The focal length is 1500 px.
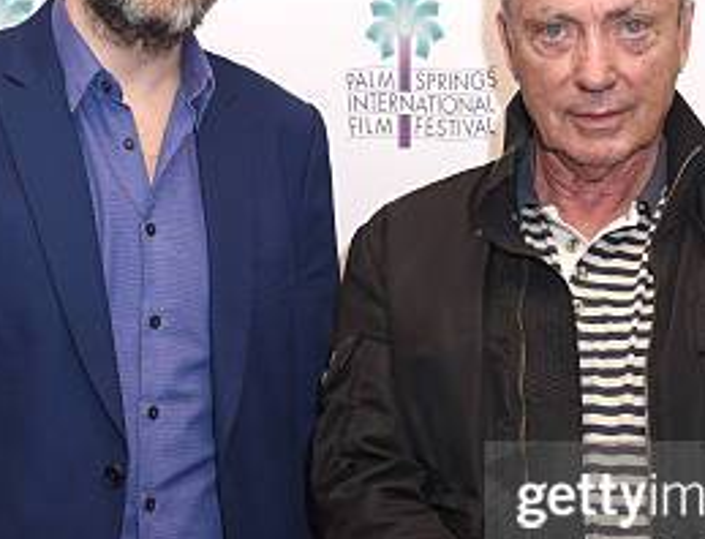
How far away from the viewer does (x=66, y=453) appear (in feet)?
5.69

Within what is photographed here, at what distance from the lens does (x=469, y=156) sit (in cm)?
254

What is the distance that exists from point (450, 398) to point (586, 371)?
0.51 feet

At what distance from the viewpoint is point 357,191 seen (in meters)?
2.53

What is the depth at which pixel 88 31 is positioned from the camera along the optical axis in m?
1.90

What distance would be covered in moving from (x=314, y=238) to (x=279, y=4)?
0.65 m

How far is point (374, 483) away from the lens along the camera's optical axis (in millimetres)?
1701

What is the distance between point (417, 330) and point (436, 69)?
2.88ft

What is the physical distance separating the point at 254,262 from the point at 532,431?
0.42 metres

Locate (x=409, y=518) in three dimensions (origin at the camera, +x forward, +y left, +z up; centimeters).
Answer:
(167, -6, -28)

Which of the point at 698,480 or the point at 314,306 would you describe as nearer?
the point at 698,480

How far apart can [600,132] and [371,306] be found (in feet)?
1.10

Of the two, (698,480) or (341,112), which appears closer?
(698,480)

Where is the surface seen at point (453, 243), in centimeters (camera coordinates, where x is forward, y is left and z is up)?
(177, -12, 3)

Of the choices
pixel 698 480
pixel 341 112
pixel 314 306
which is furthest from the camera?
pixel 341 112

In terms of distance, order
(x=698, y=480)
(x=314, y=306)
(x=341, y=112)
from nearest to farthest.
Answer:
(x=698, y=480), (x=314, y=306), (x=341, y=112)

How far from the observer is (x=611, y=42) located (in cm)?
171

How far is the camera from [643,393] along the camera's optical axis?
166 centimetres

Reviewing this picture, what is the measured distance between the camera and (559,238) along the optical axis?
5.79 ft

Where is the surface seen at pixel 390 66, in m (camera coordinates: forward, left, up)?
(2.51, -0.06, 0.34)

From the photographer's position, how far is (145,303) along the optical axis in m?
1.79

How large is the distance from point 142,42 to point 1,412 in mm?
488
